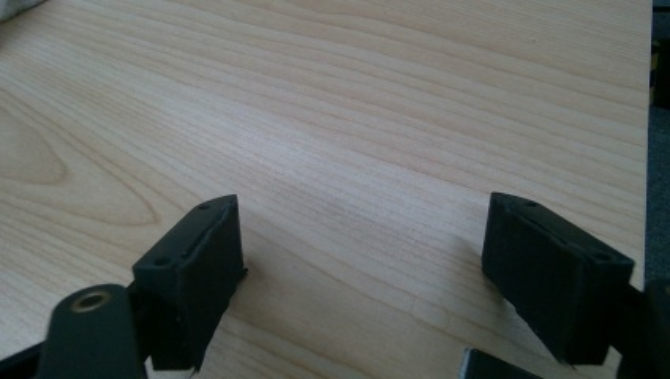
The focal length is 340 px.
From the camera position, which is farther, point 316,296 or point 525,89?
point 525,89

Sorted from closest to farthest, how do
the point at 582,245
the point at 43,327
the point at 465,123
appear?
the point at 582,245 < the point at 43,327 < the point at 465,123

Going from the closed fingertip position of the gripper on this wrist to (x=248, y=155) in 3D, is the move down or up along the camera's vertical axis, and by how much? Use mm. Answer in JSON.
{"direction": "up", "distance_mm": 19}

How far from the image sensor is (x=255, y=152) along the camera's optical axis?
124mm

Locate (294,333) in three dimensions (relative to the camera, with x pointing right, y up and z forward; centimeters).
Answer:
(-1.1, -4.0, 9.4)

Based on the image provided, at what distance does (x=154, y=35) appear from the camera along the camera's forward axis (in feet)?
0.516

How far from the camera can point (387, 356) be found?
0.300 feet

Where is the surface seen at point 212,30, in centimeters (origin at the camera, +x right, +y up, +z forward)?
(-5.7, 7.4, 15.9)

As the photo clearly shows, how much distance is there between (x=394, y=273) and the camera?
0.102 meters

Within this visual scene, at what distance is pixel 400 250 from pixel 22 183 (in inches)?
5.12

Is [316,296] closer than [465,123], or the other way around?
[316,296]

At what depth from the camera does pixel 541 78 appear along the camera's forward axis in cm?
14.4

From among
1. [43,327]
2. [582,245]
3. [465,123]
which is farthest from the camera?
[465,123]

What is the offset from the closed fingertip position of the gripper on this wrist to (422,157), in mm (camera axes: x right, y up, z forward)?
(23, 18, 11)

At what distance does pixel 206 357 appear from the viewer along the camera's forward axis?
9.2 centimetres

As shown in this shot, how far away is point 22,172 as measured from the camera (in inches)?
4.72

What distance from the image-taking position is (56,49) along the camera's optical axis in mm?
153

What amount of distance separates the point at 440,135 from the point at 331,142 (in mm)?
41

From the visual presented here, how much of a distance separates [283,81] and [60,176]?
0.288ft

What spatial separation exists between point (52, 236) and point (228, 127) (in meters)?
0.066

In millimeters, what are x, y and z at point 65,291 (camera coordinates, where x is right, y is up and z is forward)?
(-79, -30, 100)

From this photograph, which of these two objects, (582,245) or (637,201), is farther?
(637,201)

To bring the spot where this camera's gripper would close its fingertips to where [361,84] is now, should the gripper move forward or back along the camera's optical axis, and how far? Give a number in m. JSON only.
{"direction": "forward", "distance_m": 0.029}

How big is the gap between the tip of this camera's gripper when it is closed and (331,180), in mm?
15

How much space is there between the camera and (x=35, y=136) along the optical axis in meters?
0.128
